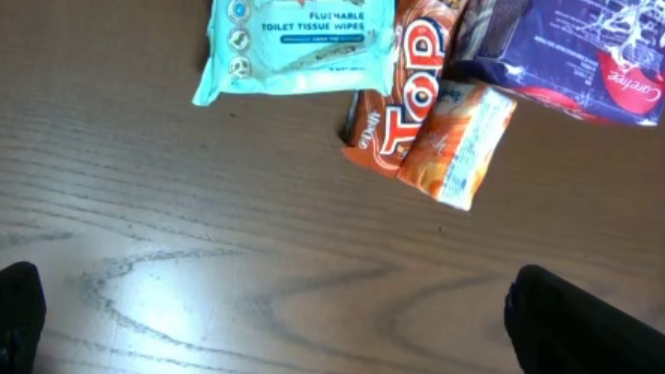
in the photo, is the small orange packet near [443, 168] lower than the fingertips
Nope.

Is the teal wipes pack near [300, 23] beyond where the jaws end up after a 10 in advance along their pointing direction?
Nope

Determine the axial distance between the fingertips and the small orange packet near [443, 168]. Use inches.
Approximately 6.9 in.

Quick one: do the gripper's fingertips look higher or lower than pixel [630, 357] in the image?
In the image, the gripper's fingertips appear higher than pixel [630, 357].

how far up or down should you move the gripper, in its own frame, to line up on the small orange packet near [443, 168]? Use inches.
Go 3.1 in down.

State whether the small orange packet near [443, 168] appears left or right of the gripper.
Right, I think.

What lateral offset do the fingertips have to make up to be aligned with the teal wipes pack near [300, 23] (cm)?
From here, 1.6 cm to the right.

